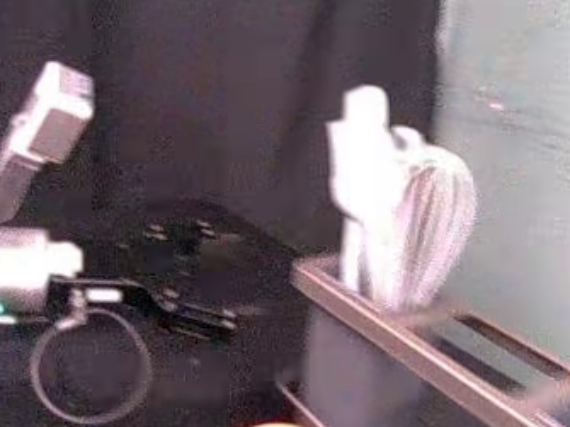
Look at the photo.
which one is more distant the point at (119, 182) or the point at (77, 14)
Answer in a sentence.
Answer:
The point at (119, 182) lies farther out.
Is the point at (150, 11) farther from the camera than the point at (271, 392), or is it the other way around? Answer in a sentence.
Answer:
The point at (150, 11), it's more distant.
the depth at the point at (557, 70)? Answer in a sentence.
Answer:
The depth is 859mm.
How far from the camera would you say the point at (553, 227) is? Answer in a sentence.
Answer:
The depth is 888mm.
